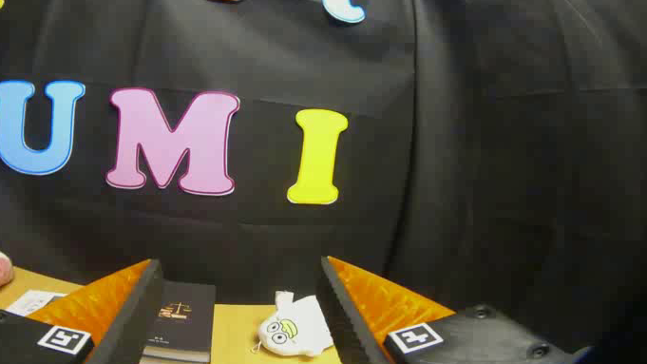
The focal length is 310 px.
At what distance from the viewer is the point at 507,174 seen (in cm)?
76.9

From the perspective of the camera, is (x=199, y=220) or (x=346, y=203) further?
(x=346, y=203)

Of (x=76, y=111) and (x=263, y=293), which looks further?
(x=263, y=293)

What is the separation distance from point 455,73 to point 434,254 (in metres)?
0.663

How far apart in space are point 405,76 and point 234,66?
0.577m

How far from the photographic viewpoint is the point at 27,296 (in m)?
0.431

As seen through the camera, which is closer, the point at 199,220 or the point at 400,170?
the point at 199,220

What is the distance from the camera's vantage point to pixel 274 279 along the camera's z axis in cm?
92.4

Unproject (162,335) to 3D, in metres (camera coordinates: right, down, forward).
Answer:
(-0.237, 0.307, 0.409)

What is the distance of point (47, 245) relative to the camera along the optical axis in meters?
0.660

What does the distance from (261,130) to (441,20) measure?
2.554 feet

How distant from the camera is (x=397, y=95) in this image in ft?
3.245

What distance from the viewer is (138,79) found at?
687mm

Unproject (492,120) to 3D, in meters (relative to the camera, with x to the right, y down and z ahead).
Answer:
(0.509, -0.178, 0.807)

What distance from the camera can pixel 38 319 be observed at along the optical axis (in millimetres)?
62

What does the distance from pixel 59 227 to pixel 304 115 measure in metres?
0.840

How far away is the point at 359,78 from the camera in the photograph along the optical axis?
36.55 inches
